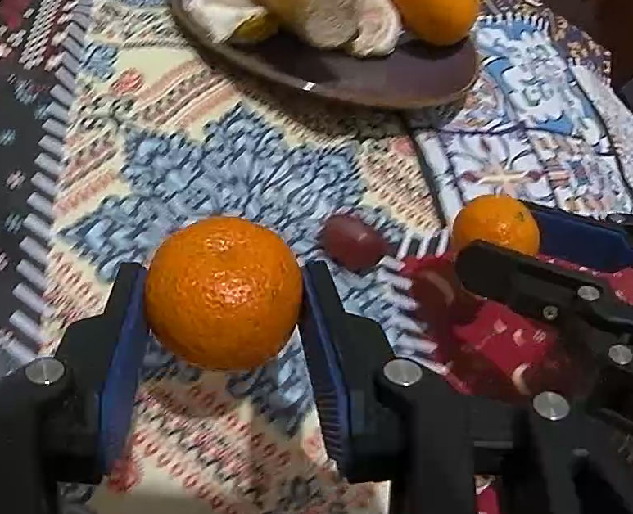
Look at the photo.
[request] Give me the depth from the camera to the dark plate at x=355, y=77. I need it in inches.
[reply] Approximately 10.0 inches.
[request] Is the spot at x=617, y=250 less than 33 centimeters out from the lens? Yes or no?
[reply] yes
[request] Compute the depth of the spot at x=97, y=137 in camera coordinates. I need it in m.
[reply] 0.189 meters, roughly.
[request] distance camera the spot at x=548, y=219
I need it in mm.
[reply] It's roughly 180 millimeters from the lens.
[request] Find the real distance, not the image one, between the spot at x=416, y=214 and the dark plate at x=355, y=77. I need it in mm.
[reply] Roughly 83 millimeters in a straight line.
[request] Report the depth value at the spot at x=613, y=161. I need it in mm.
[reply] Its depth is about 343 millimeters.
